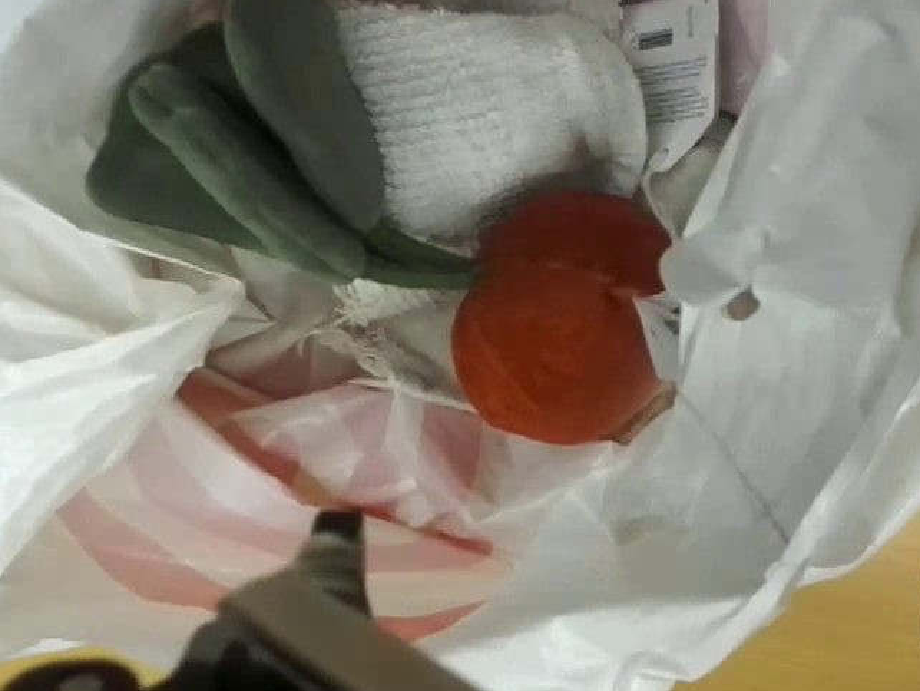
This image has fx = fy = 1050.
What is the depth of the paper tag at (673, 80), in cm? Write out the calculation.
Actual size ≈ 2.2 cm
Opposite edges: (639, 80), (717, 80)
Size in the image = 717 - 639 = 78 px
Distance = focal length * actual size / size in the image = 1050 * 2.2 / 78 = 29.6 cm
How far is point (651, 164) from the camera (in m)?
0.314
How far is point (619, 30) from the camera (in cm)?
30.3
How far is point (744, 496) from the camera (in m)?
0.290
